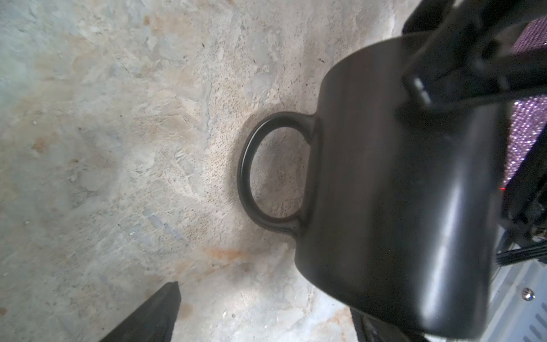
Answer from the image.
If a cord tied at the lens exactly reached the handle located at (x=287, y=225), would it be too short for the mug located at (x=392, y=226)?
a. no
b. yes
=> a
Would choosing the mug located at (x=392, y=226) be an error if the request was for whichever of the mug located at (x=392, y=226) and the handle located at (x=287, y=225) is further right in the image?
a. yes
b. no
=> b
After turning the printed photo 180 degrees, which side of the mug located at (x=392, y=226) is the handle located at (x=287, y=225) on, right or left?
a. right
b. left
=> a
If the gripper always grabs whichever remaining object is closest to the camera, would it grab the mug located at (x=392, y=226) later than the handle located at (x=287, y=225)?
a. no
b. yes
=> a
